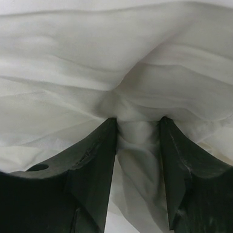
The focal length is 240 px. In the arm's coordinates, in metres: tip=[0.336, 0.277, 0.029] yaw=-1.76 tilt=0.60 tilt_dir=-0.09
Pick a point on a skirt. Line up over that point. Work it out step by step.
Skirt: pixel (145, 54)
Where the gripper would land: (138, 121)
Error right in the image: about 0.006 m
Error up in the image: about 0.043 m
Image right, in the arm's axes = (cos(yaw), sin(yaw)) = (cos(-1.76), sin(-1.76)) = (-0.188, -0.982)
Image up, in the arm's axes = (-sin(yaw), cos(yaw)) = (0.982, -0.188)
Move = error right * image right + error up * image up = 0.006 * (-0.188, -0.982) + 0.043 * (0.982, -0.188) = (0.041, -0.014) m
Goal = tip + move = (0.336, 0.277) + (0.041, -0.014) = (0.377, 0.263) m
Length of the move = sqrt(0.041^2 + (-0.014)^2) = 0.043 m
Lined up already (within 0.02 m)? 0.043 >= 0.02, so no
